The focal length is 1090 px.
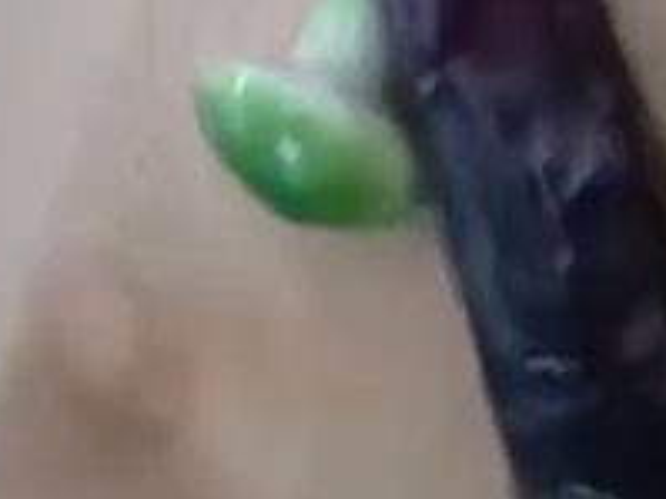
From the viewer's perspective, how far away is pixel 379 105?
131 mm

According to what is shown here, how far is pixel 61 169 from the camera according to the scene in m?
0.162

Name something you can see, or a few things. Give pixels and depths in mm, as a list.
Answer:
- long purple eggplant [630, 453]: 117 mm

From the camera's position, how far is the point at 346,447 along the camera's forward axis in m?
0.163

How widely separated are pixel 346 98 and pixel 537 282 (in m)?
0.031

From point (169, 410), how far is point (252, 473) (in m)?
0.015

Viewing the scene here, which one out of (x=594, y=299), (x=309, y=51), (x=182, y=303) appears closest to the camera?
(x=594, y=299)

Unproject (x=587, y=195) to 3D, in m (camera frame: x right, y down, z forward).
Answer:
(0.028, -0.006, 0.119)

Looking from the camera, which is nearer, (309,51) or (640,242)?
(640,242)

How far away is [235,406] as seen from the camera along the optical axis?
0.164 meters

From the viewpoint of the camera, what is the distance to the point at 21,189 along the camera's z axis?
163mm

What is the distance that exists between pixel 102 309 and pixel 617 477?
80 millimetres

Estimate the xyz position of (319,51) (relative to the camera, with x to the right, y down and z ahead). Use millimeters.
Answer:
(-1, -23, 137)

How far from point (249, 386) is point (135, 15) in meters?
0.052

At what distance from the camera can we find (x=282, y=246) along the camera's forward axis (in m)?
0.159

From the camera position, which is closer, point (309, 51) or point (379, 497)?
point (309, 51)

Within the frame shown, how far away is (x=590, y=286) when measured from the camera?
0.118 metres

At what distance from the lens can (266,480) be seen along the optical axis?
0.544 feet
